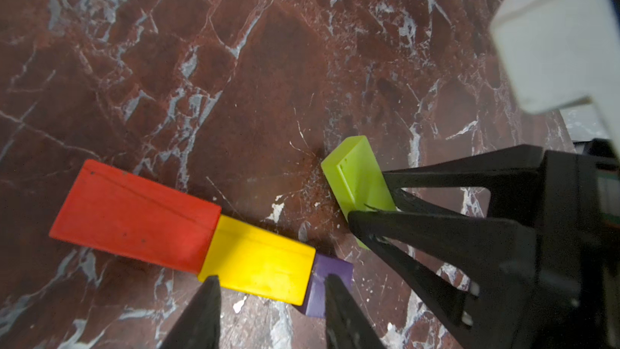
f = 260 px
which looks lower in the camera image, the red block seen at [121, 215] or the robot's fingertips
The robot's fingertips are lower in the camera image.
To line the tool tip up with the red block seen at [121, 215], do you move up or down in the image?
The answer is up.
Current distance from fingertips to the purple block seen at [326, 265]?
The fingertips are 0.060 metres from the purple block seen at [326, 265].
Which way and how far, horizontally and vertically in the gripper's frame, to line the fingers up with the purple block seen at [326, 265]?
To line the gripper up with the purple block seen at [326, 265] in its own frame, it should move 0.031 metres right and 0.035 metres down.
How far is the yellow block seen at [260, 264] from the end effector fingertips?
0.035 metres.
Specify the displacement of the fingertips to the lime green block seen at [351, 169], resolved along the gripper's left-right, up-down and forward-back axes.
About 0.046 metres right, 0.009 metres up and 0.063 metres forward.
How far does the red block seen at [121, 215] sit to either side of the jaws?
About 0.062 metres left.
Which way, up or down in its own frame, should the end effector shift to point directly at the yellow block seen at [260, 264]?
In the gripper's own frame, pointing straight at the yellow block seen at [260, 264] requires the gripper to move down.
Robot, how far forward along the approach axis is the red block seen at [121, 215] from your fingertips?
Estimated 0.020 metres.
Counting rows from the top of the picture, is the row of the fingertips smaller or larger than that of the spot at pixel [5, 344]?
The row number is smaller for the fingertips.
